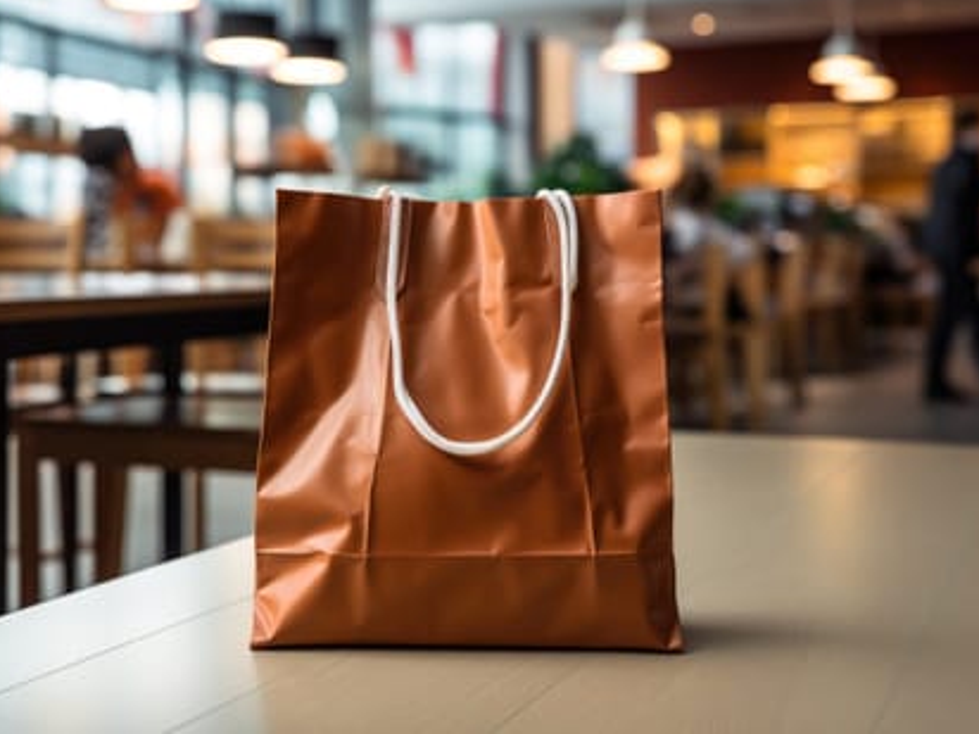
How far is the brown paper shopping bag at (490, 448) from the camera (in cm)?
70.8
